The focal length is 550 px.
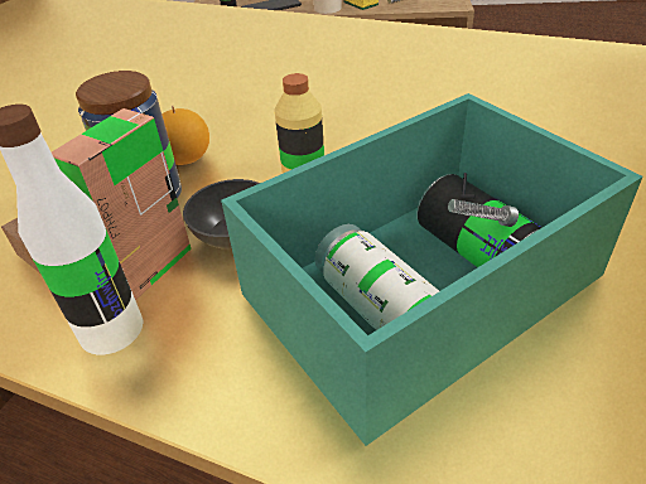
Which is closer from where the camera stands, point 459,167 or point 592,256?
point 592,256

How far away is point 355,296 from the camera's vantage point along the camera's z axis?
48.6 centimetres

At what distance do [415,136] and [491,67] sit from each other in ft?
1.386

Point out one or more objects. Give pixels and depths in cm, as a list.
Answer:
- bolt (492, 213): 48.9 cm
- jar (370, 275): 47.8 cm
- box (129, 193): 50.0 cm
- bottle (66, 237): 41.6 cm

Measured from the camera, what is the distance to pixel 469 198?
21.19 inches

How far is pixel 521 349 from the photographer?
0.486m

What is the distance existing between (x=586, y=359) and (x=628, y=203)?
0.142 m

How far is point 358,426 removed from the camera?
0.421m

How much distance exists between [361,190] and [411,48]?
52.0 cm

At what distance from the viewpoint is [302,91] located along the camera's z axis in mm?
627

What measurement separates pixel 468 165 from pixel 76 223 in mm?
418

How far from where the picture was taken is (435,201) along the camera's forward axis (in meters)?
0.554

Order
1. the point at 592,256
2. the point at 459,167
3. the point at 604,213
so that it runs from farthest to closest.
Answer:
the point at 459,167, the point at 592,256, the point at 604,213

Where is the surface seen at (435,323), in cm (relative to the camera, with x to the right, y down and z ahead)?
(7.9, 5.7, 38.4)

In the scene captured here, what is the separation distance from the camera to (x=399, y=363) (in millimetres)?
384

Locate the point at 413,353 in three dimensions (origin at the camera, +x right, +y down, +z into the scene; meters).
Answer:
(0.064, 0.079, 0.389)

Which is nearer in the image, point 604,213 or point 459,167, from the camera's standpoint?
point 604,213

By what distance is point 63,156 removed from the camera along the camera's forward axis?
1.485 ft
